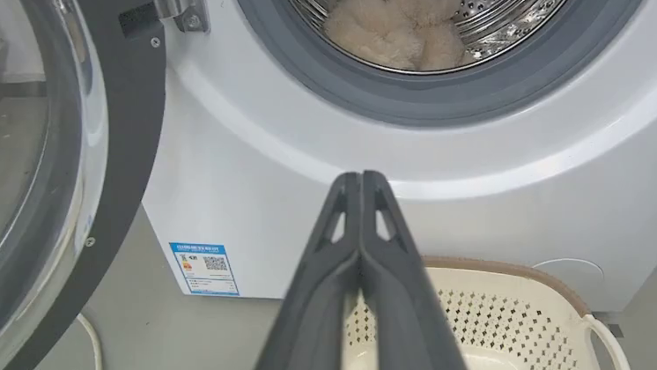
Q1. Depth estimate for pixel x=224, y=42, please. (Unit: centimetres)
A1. In this image, the depth of pixel x=224, y=42 is roughly 38.4 centimetres.

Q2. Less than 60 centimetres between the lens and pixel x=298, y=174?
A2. Yep

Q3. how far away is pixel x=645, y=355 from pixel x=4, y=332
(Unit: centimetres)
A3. The straight-line distance between pixel x=4, y=332 and pixel x=645, y=355 is 68.4 centimetres.

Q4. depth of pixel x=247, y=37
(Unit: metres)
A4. The estimated depth of pixel x=247, y=37 from the camera is 0.379 metres.

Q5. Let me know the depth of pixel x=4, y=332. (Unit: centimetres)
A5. Pixel x=4, y=332 appears at a camera distance of 22.3 centimetres.

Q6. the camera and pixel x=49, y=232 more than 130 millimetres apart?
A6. Yep

